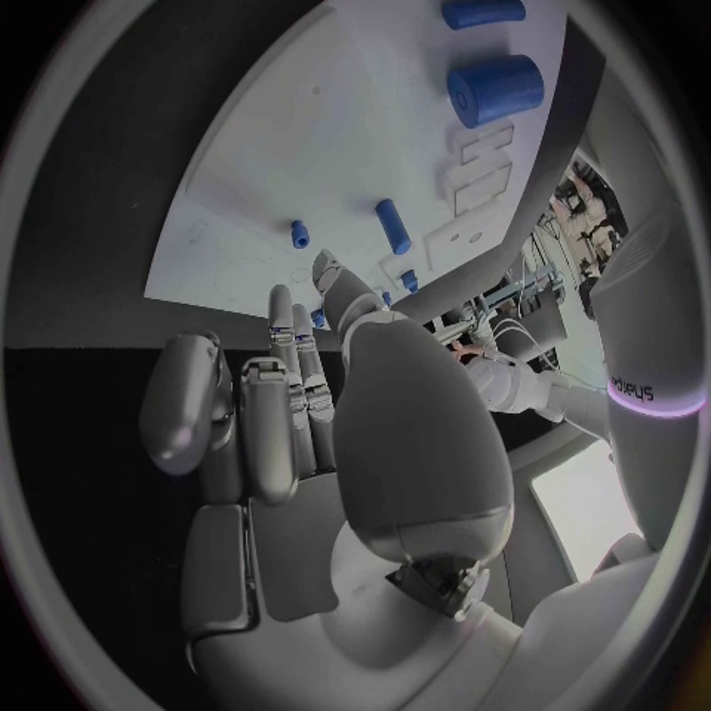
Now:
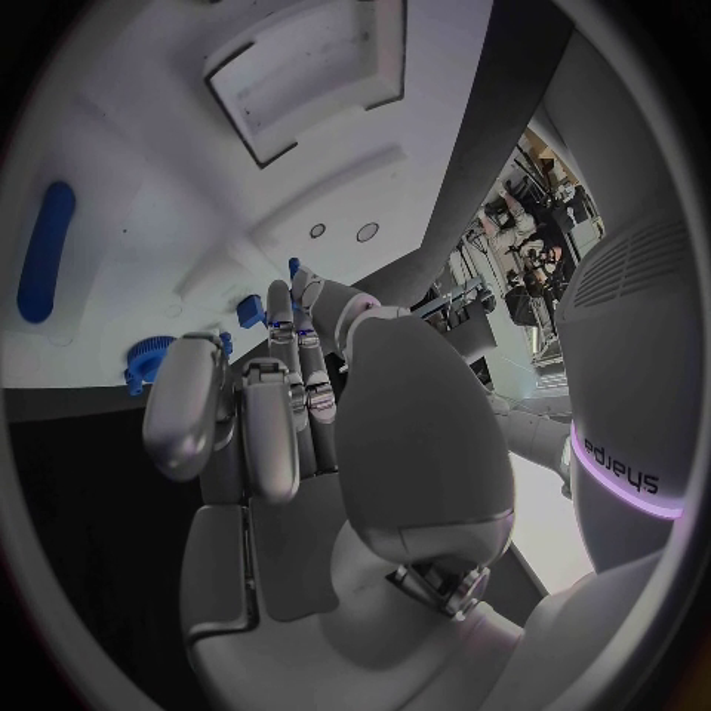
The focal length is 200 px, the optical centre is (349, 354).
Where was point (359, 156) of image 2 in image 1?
[480, 203]
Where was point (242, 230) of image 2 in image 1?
[424, 234]
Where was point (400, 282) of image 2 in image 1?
[485, 267]
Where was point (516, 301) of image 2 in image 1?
[589, 293]
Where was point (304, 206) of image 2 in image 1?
[453, 225]
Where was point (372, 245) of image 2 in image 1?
[475, 243]
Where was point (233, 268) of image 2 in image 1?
[410, 252]
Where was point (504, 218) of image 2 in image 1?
[574, 201]
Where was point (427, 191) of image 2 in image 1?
[508, 212]
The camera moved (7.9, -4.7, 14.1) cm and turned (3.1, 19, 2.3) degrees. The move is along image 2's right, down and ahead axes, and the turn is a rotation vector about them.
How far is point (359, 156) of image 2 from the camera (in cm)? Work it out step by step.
In image 1: (480, 203)
Lens distortion: too large to triangulate
Estimated depth ≈ 10.0 cm
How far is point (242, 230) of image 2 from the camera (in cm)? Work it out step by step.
In image 1: (424, 234)
Lens distortion: too large to triangulate
Estimated depth ≈ 10.9 cm
